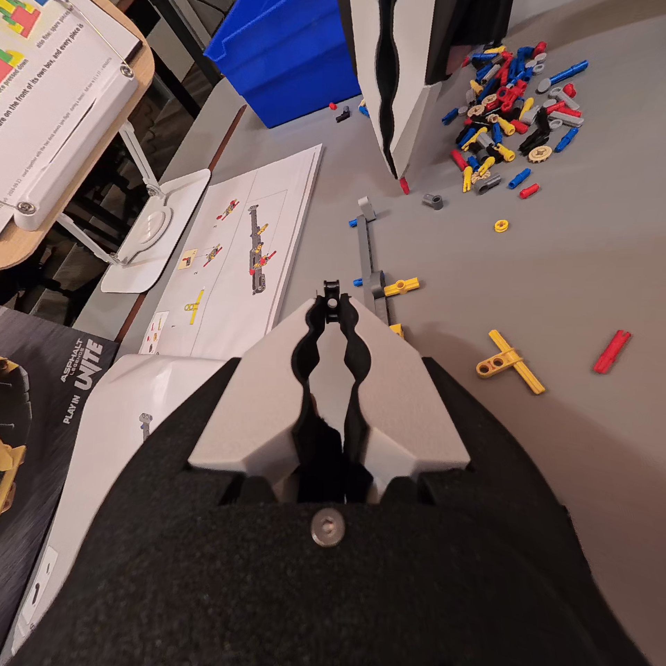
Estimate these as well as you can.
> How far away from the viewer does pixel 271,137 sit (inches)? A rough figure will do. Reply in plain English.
About 15 inches from the camera.
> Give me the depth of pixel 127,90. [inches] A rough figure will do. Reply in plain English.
About 12 inches.
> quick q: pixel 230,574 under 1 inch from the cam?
no
